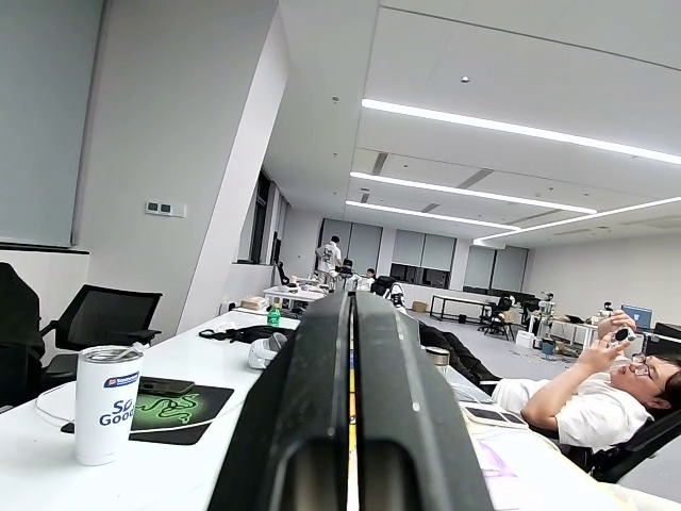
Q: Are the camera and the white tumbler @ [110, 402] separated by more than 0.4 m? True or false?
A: true
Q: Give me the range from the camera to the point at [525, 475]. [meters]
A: 0.65 m
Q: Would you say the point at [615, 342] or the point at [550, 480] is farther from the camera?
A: the point at [615, 342]
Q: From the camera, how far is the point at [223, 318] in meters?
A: 1.64 m
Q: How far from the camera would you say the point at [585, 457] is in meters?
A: 1.14 m
